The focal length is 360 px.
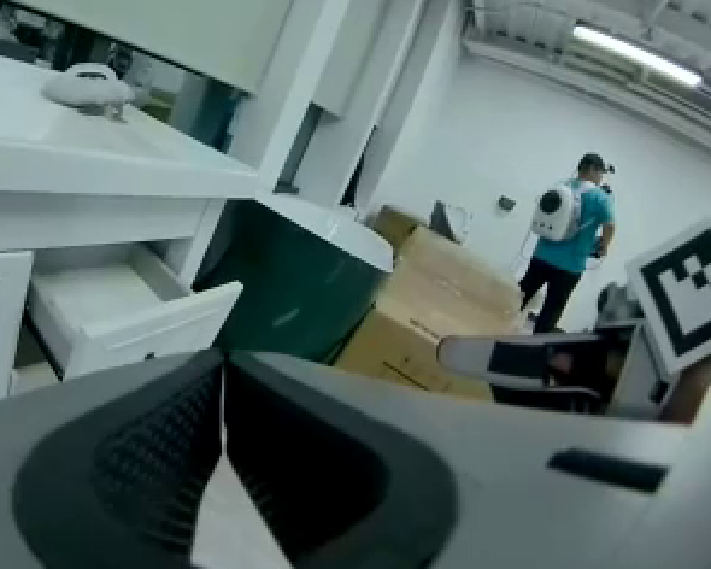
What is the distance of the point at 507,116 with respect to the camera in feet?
13.566

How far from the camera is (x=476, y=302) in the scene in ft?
5.430

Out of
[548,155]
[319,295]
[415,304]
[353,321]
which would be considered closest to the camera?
[319,295]

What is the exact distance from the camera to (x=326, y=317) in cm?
123.2

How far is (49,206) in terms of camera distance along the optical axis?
308 mm

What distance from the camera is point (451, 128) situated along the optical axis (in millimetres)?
4266

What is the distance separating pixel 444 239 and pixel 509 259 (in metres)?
2.971

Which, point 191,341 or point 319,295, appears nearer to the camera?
point 191,341

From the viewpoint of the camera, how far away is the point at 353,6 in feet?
5.844

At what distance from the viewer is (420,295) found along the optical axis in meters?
1.537

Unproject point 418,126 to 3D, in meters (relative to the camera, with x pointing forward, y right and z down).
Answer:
(3.547, 0.695, -1.521)

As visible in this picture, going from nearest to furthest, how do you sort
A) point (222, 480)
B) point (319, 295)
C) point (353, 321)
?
point (222, 480), point (319, 295), point (353, 321)

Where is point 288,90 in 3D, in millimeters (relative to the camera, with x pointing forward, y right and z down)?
(1418, -253, -832)

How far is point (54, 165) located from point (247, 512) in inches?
38.07

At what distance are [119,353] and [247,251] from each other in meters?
0.720

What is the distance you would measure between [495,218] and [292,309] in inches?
149.60

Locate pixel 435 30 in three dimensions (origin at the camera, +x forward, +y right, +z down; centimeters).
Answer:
(285.2, 86.3, -215.5)

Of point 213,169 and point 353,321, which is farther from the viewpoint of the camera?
point 353,321

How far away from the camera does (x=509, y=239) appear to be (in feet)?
14.565

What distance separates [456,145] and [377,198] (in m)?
1.569

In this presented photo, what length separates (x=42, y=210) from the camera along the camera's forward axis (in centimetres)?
30.2

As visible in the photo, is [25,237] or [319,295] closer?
[25,237]

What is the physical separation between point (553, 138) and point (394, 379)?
13.075 feet
